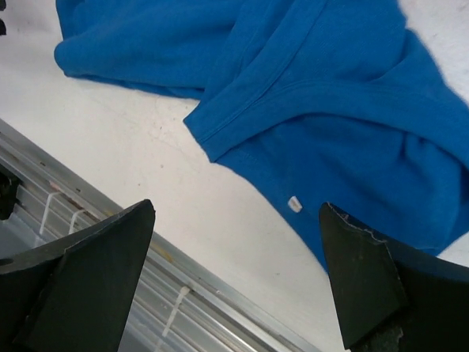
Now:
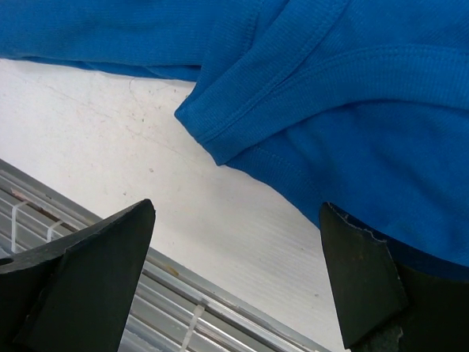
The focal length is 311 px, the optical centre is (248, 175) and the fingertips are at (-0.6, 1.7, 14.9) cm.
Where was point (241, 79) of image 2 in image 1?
[229, 98]
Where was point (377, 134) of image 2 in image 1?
[317, 138]
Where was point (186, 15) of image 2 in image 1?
[198, 55]
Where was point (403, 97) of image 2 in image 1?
[331, 112]
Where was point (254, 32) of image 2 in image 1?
[240, 68]
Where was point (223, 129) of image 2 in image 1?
[215, 132]
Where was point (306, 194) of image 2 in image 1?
[270, 184]
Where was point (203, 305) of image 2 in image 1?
[188, 288]
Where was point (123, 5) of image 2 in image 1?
[158, 45]
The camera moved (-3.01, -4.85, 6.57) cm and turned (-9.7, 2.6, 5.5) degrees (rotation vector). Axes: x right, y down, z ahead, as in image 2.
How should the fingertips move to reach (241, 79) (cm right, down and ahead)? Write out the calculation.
In image 1: (229, 98)
Lens distortion: small
With the camera's turn undone = (229, 98) rotated by (9.7, -2.6, -5.5) degrees = (203, 42)
Disparity in x = 203 - 241 = -38 px
Pixels from centre = 203 - 248 = -45 px
Depth = (focal length * move right - pixels from centre * move ahead) / disparity = (311 * (-3.01) - (-45) * 6.57) / (-38) = (-936.11 - (-295.65)) / (-38) = -640.46 / (-38) = 16.9 cm
Right of the camera = (x - centre x) * depth / focal length = (241 - 248) * 16.9 / 311 = -0.4 cm
Down from the camera = (y - centre y) * depth / focal length = (79 - 175) * 16.9 / 311 = -5.2 cm
From the fingertips = (right, down, depth) - fingertips = (-0.4, -5.2, 16.9) - (-0.6, 1.7, 14.9) = (0.2, -6.9, 2.0) cm
Would the fingertips close on that exact spot? no
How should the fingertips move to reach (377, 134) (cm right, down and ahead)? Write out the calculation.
In image 1: (317, 138)
Lens distortion: small
With the camera's turn undone = (317, 138) rotated by (9.7, -2.6, -5.5) degrees = (298, 78)
Disparity in x = 298 - 377 = -79 px
Pixels from centre = 298 - 248 = 50 px
Depth = (focal length * move right - pixels from centre * move ahead) / disparity = (311 * (-3.01) - 50 * 6.57) / (-79) = (-936.11 - 328.5) / (-79) = -1264.61 / (-79) = 16.0 cm
Right of the camera = (x - centre x) * depth / focal length = (377 - 248) * 16.0 / 311 = 6.6 cm
Down from the camera = (y - centre y) * depth / focal length = (134 - 175) * 16.0 / 311 = -2.1 cm
From the fingertips = (right, down, depth) - fingertips = (6.6, -2.1, 16.0) - (-0.6, 1.7, 14.9) = (7.2, -3.8, 1.1) cm
Would the fingertips close on that exact spot? no
